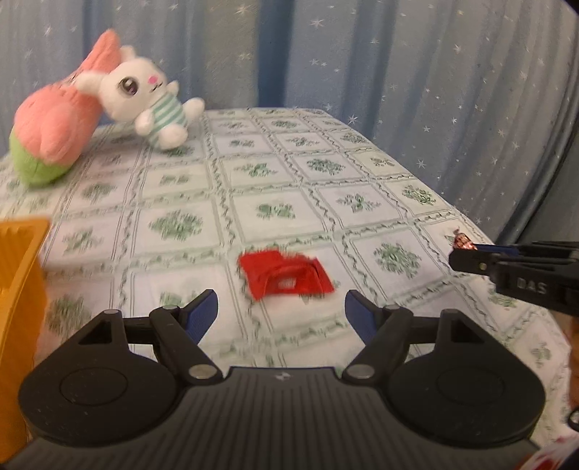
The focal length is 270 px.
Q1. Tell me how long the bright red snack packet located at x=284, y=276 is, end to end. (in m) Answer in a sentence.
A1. The estimated length of the bright red snack packet located at x=284, y=276 is 0.065m.

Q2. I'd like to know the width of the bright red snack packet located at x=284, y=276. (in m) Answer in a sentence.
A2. From the image, the width of the bright red snack packet located at x=284, y=276 is estimated at 0.032m.

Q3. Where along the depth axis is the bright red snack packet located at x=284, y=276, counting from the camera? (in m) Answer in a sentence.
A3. The bright red snack packet located at x=284, y=276 sits 0.199m from the camera.

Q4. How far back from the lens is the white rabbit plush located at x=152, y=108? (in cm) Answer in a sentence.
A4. The distance between the lens and the white rabbit plush located at x=152, y=108 is 31.2cm.

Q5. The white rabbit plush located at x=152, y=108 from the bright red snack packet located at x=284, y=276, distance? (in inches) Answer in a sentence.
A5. The vector from the white rabbit plush located at x=152, y=108 to the bright red snack packet located at x=284, y=276 has a length of 11.5in.

